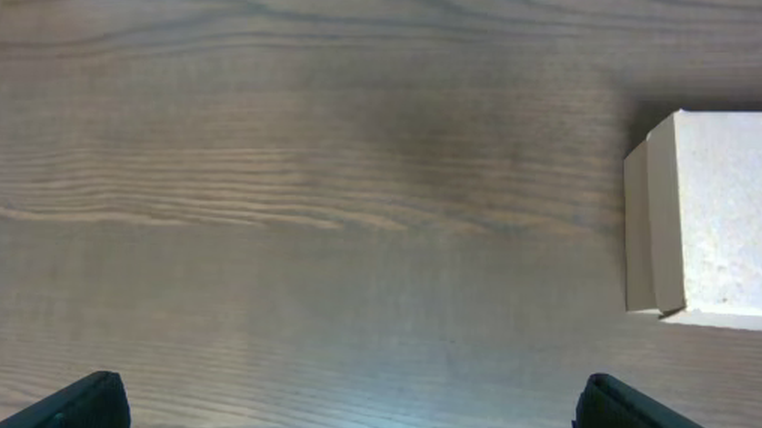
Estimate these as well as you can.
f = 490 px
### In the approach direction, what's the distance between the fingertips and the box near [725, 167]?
approximately 23.2 centimetres

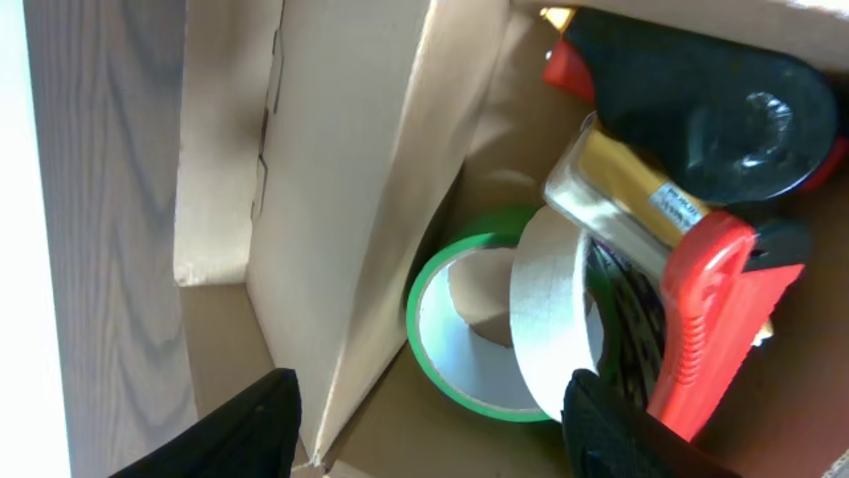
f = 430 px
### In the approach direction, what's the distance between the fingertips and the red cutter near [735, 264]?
approximately 1.7 centimetres

